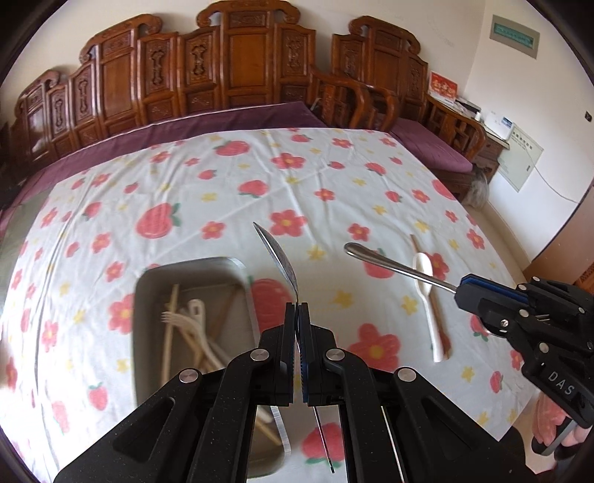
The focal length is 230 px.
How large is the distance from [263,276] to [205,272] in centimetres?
7.2

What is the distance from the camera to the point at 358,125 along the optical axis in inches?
26.55

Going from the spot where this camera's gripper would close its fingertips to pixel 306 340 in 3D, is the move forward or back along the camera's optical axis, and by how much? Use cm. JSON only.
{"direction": "back", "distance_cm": 4.3}

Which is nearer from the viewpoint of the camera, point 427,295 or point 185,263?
point 185,263

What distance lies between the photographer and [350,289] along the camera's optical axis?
0.28 m

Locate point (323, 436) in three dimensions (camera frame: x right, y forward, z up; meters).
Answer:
(0.027, 0.171, -0.180)

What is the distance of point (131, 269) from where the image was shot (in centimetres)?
25.7

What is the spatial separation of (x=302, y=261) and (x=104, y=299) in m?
0.28

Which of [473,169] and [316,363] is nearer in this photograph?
[316,363]

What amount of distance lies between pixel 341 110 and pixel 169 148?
0.64 meters

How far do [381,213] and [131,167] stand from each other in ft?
1.81

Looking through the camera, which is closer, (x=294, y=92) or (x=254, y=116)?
(x=254, y=116)

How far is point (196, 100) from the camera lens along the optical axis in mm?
874

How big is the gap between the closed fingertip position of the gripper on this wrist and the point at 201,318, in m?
0.14

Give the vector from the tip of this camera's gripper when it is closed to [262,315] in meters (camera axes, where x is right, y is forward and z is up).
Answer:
(-0.037, 0.115, -0.035)

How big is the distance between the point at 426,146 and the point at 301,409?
109.0 centimetres

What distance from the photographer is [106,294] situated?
22.9 centimetres

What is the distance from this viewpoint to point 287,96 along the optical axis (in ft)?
3.24

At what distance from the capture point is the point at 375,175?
44.7 centimetres

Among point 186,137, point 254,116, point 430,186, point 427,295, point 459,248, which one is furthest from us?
point 254,116

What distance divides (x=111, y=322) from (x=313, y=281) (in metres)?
0.27

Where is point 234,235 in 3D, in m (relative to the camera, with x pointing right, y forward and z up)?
(-0.086, 0.311, 0.025)

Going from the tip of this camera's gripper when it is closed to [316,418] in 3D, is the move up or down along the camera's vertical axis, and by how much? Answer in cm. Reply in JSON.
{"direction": "down", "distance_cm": 12.8}

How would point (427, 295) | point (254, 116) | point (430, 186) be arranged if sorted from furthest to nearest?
point (254, 116), point (430, 186), point (427, 295)

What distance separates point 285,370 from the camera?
7.6 cm

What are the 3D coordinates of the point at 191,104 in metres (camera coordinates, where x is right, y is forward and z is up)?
(-0.528, 0.877, 0.740)

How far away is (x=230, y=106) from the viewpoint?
3.113ft
